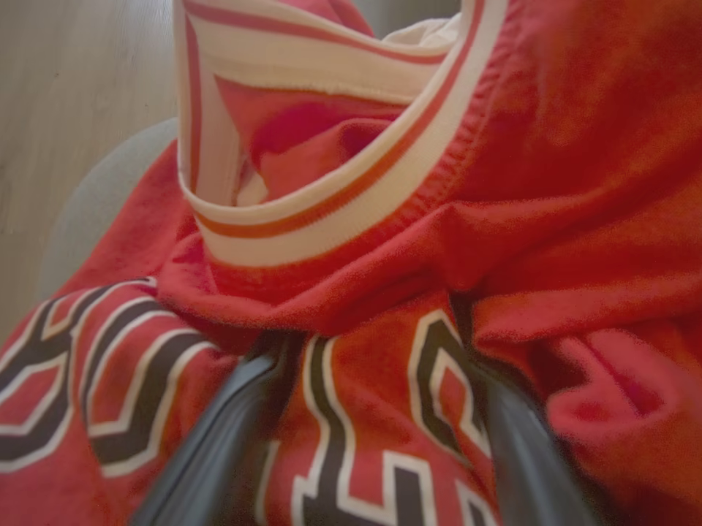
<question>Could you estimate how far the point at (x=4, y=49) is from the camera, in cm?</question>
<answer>Its depth is about 90.6 cm.</answer>
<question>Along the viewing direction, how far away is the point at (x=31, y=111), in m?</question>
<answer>About 0.799 m.</answer>
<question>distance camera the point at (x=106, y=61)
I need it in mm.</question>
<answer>Looks like 822 mm.</answer>
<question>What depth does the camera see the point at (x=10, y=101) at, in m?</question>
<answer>Close to 0.823 m.</answer>
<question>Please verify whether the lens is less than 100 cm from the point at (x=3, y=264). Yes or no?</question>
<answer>yes</answer>
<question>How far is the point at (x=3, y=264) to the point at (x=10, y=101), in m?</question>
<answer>Roughly 0.422 m.</answer>
